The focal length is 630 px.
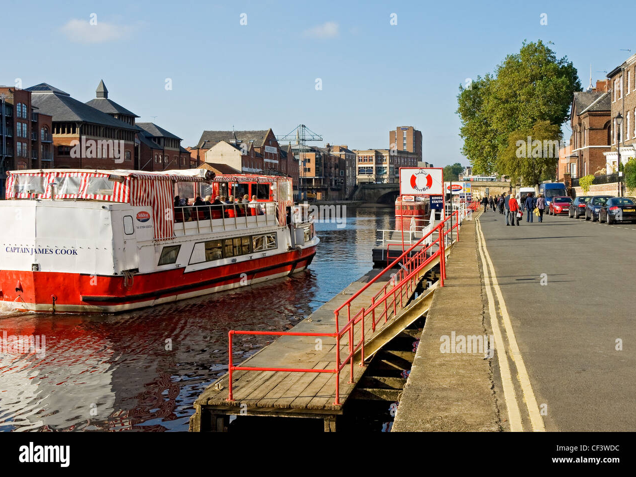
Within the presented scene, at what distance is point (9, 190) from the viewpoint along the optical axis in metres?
22.8

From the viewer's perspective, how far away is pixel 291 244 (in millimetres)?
32409

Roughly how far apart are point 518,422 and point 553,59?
79369 millimetres

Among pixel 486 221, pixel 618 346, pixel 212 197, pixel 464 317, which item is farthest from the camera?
pixel 486 221

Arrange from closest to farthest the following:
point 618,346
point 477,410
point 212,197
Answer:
point 477,410 < point 618,346 < point 212,197

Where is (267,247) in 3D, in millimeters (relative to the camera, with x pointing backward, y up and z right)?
(-30208, -434, -2410)

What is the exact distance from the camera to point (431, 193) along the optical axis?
29646 mm

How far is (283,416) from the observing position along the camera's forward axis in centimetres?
914

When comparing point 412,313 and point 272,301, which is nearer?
point 412,313

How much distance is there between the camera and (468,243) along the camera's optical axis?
26362mm

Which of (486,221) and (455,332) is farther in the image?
(486,221)

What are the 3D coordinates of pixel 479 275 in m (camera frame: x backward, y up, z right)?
(-16.37, -0.97, 4.21)

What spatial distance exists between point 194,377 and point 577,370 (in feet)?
28.6

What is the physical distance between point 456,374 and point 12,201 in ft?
57.4

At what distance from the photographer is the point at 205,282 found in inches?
985

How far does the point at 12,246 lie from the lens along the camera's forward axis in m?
20.5

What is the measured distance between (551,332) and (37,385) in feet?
34.2

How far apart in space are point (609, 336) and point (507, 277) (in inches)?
265

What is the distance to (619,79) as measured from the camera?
197ft

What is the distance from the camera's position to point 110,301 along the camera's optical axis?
2070 centimetres

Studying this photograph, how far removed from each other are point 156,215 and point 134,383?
32.1ft

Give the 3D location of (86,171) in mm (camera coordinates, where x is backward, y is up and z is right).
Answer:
(-21563, 2304, -7961)

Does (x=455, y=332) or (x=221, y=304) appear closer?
(x=455, y=332)
